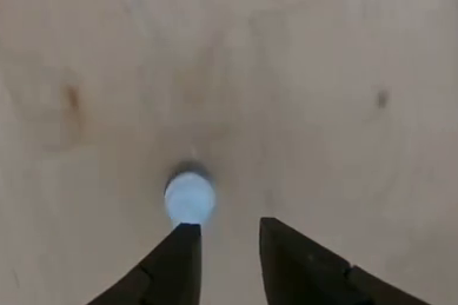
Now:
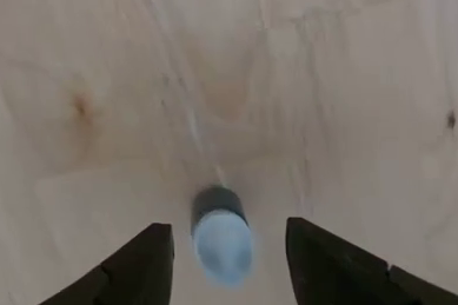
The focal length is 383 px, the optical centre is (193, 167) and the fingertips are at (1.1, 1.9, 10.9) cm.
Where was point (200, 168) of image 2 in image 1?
[175, 147]
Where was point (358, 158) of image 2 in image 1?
[306, 135]
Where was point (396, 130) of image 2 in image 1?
[335, 110]
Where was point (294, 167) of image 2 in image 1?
[253, 143]
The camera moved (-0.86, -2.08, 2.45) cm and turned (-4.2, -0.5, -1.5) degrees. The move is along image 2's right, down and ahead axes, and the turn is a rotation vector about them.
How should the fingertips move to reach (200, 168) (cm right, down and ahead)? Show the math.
Same point in image 1: (175, 147)
Lens distortion: small
Without the rotation = (175, 147) rotated by (4.2, 0.5, 1.5) degrees = (179, 118)
Parallax in y = 118 − 168 = -50 px
Pixels from centre = 118 − 167 = -49 px
Depth = (focal length × move down − pixels from centre × move ahead) / parallax = (383 × (-2.08) − (-49) × 2.45) / (-50) = (-796.64 − (-120.05)) / (-50) = -676.59 / (-50) = 13.5 cm
Right of the camera = (x − centre x) × depth / focal length = (200 − 193) × 13.5 / 383 = 0.2 cm
Down from the camera = (y − centre y) × depth / focal length = (168 − 167) × 13.5 / 383 = 0.0 cm
Offset = (right, down, depth) − fingertips = (0.2, 0.0, 13.5) − (1.1, 1.9, 10.9) = (-0.9, -1.9, 2.6) cm
Between the fingers? no
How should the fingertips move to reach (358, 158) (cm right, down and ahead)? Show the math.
Same point in image 1: (306, 135)
Lens distortion: small
Without the rotation = (306, 135) rotated by (4.2, 0.5, 1.5) degrees = (312, 109)
Parallax in y = 109 − 158 = -49 px
Pixels from centre = 109 − 167 = -58 px
Depth = (focal length × move down − pixels from centre × move ahead) / parallax = (383 × (-2.08) − (-58) × 2.45) / (-49) = (-796.64 − (-142.1)) / (-49) = -654.54 / (-49) = 13.4 cm
Right of the camera = (x − centre x) × depth / focal length = (358 − 193) × 13.4 / 383 = 5.8 cm
Down from the camera = (y − centre y) × depth / focal length = (158 − 167) × 13.4 / 383 = -0.3 cm
Offset = (right, down, depth) − fingertips = (5.8, -0.3, 13.4) − (1.1, 1.9, 10.9) = (4.7, -2.2, 2.5) cm
Between the fingers? no
